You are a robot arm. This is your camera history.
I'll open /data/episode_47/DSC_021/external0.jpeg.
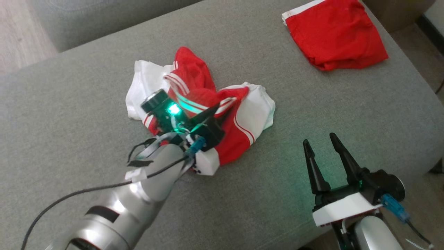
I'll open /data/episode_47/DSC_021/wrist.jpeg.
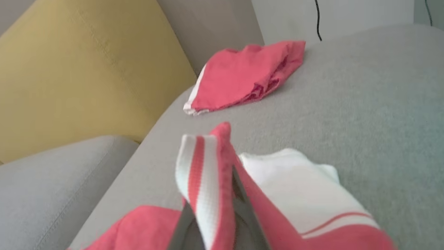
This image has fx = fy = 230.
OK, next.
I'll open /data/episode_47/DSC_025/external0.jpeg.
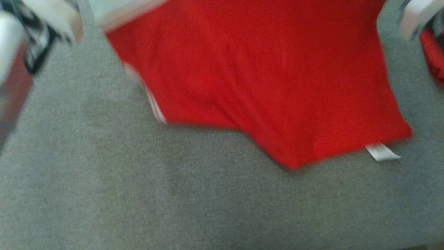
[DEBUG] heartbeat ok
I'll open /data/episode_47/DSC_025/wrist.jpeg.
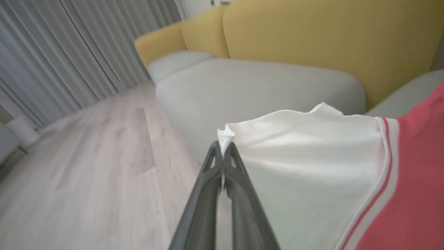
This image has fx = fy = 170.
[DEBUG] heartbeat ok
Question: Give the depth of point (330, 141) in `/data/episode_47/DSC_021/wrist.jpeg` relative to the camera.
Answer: The camera is 8.4 inches from point (330, 141) in `/data/episode_47/DSC_021/wrist.jpeg`.

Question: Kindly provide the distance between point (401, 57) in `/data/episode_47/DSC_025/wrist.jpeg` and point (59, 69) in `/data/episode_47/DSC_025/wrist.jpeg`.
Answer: Around 146.7 inches.

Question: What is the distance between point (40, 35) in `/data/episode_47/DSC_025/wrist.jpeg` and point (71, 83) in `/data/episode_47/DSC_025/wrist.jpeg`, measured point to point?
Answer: About 29.0 inches, straight-line.

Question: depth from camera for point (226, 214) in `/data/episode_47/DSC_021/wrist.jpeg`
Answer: That's 2.7 inches.

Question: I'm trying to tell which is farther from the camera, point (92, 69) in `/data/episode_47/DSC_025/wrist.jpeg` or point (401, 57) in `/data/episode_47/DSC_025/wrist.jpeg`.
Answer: The more distant is point (92, 69) in `/data/episode_47/DSC_025/wrist.jpeg`.

